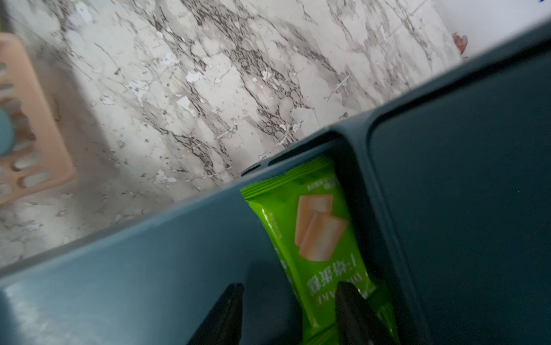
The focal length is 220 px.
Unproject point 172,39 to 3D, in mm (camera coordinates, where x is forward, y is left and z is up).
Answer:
(184, 85, 102)

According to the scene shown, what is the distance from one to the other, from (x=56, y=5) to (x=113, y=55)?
4.3cm

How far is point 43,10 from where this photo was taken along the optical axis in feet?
0.52

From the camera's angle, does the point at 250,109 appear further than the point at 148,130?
Yes

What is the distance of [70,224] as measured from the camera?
0.15 metres

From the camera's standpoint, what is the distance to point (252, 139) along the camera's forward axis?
0.657ft

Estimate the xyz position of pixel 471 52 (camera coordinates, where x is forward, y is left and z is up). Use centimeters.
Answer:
(32.7, -30.4, 17.4)

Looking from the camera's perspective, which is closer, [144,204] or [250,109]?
[144,204]

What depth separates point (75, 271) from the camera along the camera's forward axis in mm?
78

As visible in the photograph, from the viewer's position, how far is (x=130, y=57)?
0.567 feet

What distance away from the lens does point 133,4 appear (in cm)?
17.7

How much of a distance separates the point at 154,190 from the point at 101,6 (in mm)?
134

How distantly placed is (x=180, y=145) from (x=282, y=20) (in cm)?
15.5

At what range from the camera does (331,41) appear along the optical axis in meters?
0.24

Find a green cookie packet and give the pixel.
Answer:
(311, 237)

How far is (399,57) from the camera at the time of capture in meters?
0.28

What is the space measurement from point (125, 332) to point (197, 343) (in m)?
0.04

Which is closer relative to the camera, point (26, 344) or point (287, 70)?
point (26, 344)
